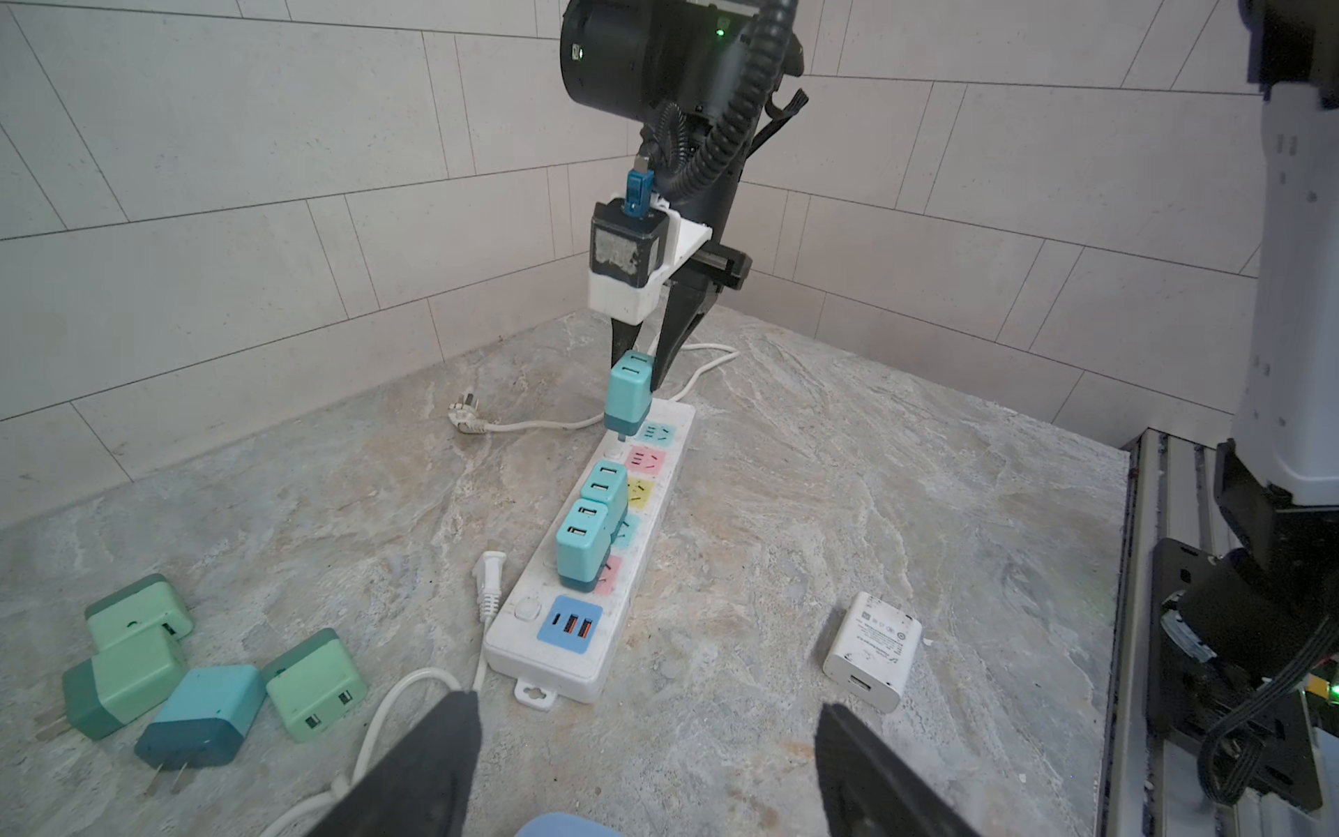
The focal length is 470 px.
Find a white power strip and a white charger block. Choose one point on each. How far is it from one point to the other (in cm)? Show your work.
White power strip: at (560, 664), depth ≈ 28.5 cm
White charger block: at (872, 655), depth ≈ 30.2 cm
Offset in the image plane ≈ 19.8 cm
Depth offset = 30.2 - 28.5 = 1.7 cm
Total distance = sqrt(offset in the image plane^2 + depth offset^2) = sqrt(19.8^2 + 1.7^2) = 19.9 cm
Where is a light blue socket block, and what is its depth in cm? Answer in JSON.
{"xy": [630, 376], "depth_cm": 31.2}
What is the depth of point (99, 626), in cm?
29.8
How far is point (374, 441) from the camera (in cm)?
48.3
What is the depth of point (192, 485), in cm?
42.7
